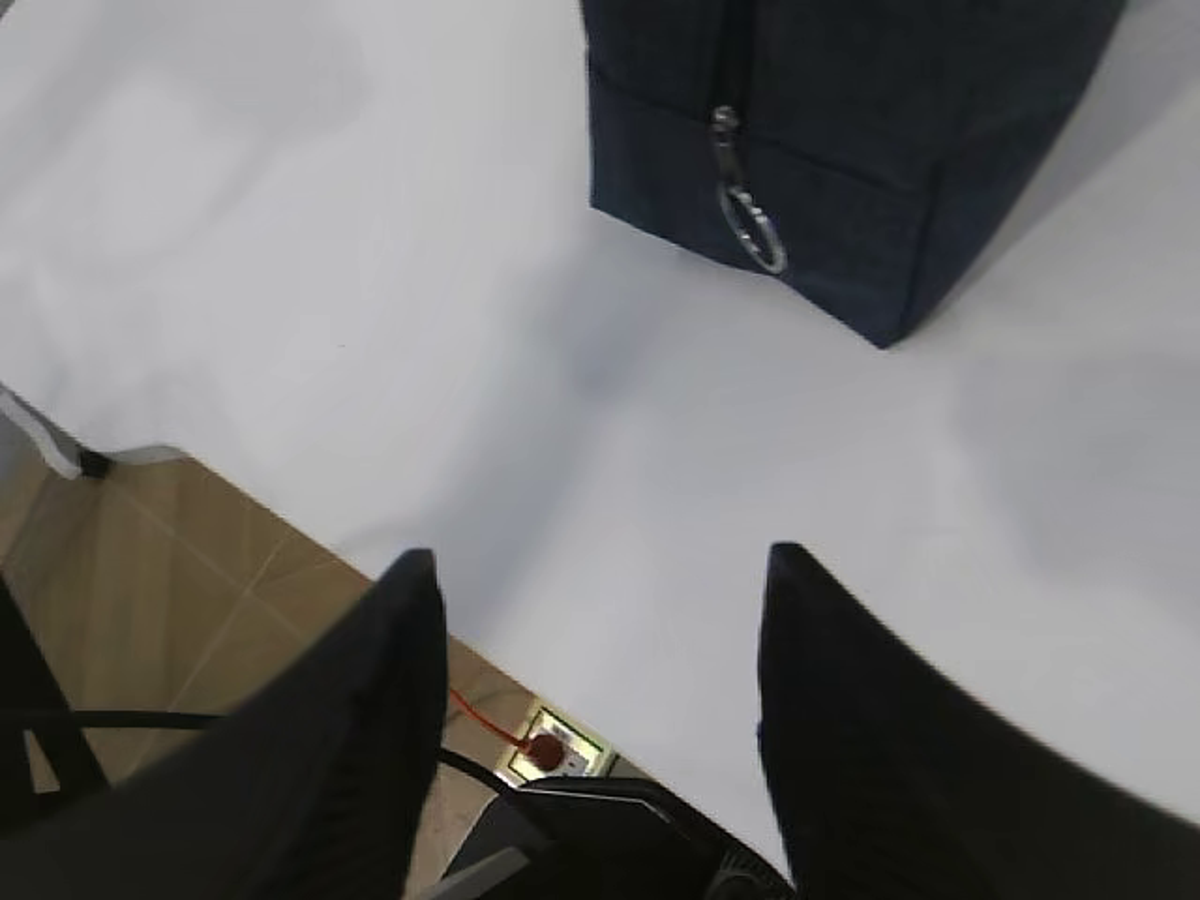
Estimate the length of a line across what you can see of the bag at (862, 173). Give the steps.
Real span ≈ 13.0 cm
Edges: (593, 173), (1032, 173)
Span in the image = 1032 - 593 = 439 px
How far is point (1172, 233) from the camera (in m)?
0.286
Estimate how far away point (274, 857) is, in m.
0.060
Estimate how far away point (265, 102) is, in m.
0.515
